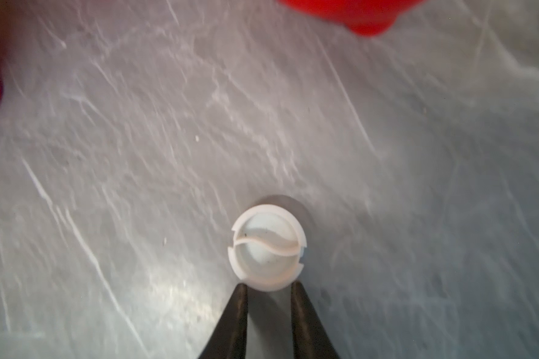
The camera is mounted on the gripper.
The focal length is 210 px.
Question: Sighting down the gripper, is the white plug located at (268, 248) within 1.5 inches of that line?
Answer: yes

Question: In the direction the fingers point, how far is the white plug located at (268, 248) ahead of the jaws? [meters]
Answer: 0.009 meters

